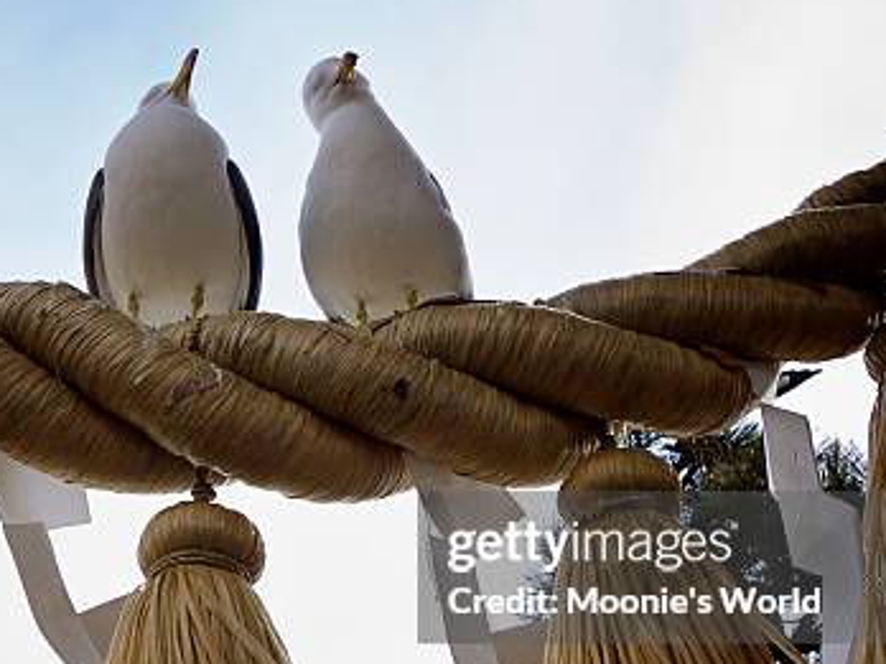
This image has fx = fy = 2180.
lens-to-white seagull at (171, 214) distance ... 2.51 m
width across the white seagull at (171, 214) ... 0.20 m
